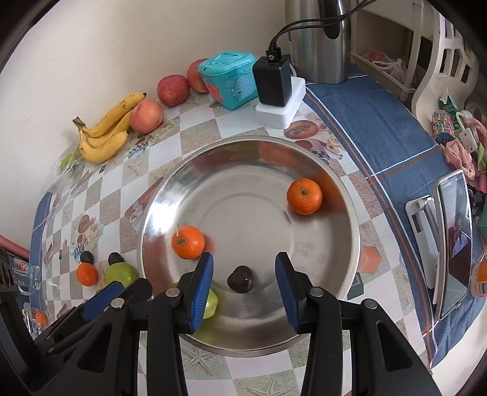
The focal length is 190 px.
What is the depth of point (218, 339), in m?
0.145
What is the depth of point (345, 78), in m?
0.268
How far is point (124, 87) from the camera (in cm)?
32.1
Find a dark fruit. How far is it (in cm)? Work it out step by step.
Position in the image: (241, 278)
Edge pixels: (232, 271), (252, 289)
Size in pixels = √((252 - 232)² + (289 - 271)²) = 27 px
True size ≈ 2.5 cm
Depth = focal length × true size / size in pixels = 190 × 2.5 / 27 = 17.6 cm
